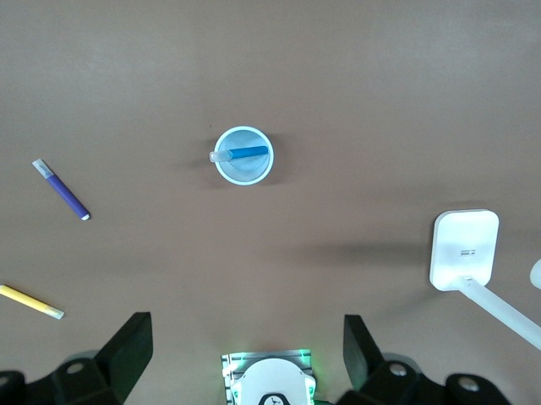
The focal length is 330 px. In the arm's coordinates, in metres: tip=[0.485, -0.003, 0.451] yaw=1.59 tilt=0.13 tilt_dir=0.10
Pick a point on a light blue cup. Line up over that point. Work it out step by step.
Light blue cup: pixel (247, 170)
Where the gripper would land: (261, 175)
Error right in the image ≈ -0.025 m
Error up in the image ≈ 0.011 m
Image right, in the arm's axes = (cos(yaw), sin(yaw)) = (cos(1.59), sin(1.59)) = (-0.019, 1.000)
Image up, in the arm's axes = (-sin(yaw), cos(yaw)) = (-1.000, -0.019)
Move = error right × image right + error up × image up = -0.025 × (-0.019, 1.000) + 0.011 × (-1.000, -0.019) = (-0.011, -0.025) m
Goal = tip + move = (0.485, -0.003) + (-0.011, -0.025) = (0.474, -0.028) m
Distance to move = √((-0.011)² + (-0.025)²) = 0.027 m
Lined up to begin with (within 0.02 m)? 0.027 ≥ 0.02, so no
